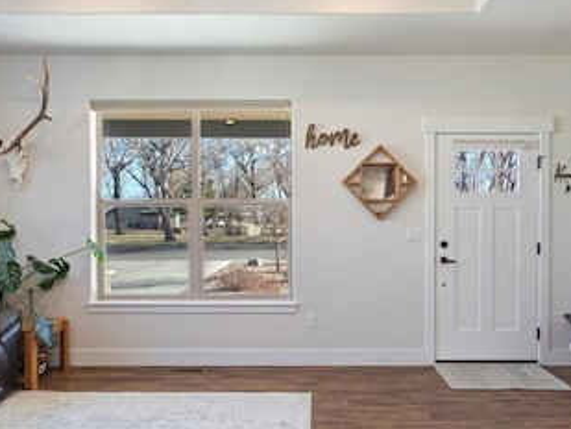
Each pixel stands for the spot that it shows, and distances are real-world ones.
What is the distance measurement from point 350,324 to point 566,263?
1.93m

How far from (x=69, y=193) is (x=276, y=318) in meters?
2.09

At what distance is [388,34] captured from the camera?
157 inches

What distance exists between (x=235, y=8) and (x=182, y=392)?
2726 millimetres

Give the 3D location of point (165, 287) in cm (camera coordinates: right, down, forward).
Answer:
(-106, 66, 485)

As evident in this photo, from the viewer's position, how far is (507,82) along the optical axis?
4.51 meters

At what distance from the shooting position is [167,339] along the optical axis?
15.4 feet

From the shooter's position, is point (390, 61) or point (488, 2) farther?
point (390, 61)

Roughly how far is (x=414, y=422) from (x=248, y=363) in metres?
1.75

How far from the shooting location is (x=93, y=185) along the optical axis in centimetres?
478

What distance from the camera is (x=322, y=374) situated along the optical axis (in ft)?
14.1

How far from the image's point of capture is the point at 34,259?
4569 millimetres

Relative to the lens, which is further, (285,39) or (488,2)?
(285,39)

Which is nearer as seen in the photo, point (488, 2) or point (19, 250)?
point (488, 2)

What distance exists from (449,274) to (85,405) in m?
2.99

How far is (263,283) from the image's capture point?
481cm

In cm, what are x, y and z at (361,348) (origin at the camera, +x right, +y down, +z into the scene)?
(67, 116, 456)

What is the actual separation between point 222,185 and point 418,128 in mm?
1794

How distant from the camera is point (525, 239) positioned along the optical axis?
4467mm

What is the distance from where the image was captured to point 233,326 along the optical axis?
465 centimetres

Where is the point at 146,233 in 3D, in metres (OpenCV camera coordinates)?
(-1.23, 0.18, 4.89)
